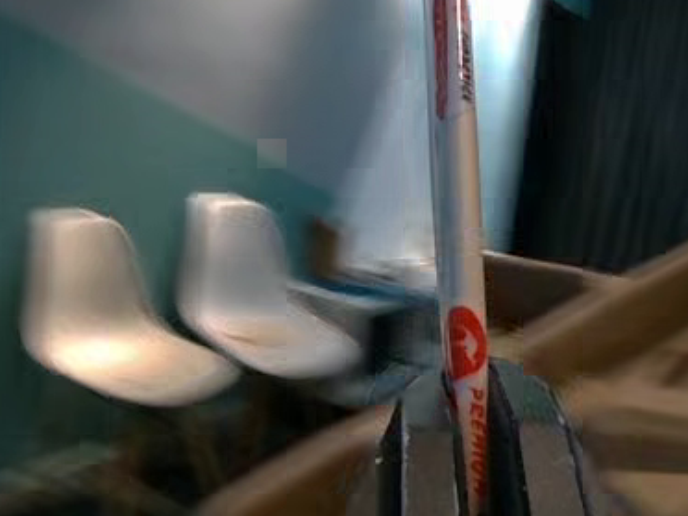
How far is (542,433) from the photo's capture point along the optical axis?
8.2 cm

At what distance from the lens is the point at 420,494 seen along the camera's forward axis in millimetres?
76

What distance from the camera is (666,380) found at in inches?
10.63

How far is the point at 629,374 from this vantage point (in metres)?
0.27

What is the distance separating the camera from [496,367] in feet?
0.32

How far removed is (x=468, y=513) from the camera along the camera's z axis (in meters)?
0.08
